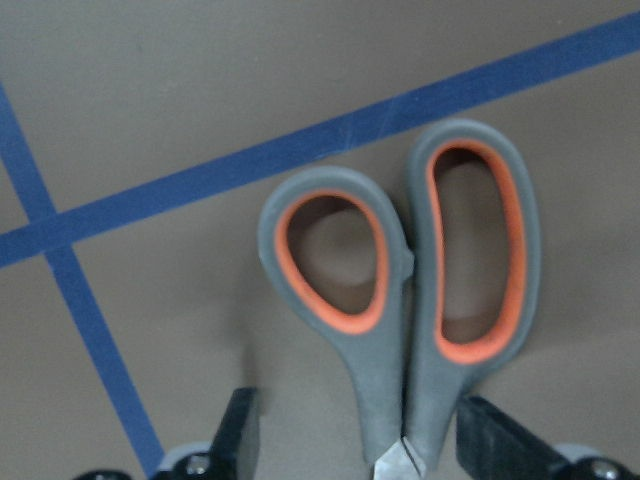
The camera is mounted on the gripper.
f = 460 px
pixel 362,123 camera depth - 13.6cm.
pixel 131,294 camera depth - 15.1cm.
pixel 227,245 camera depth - 14.6cm.
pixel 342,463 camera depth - 15.8cm.
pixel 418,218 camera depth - 13.6cm.
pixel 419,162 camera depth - 13.5cm.
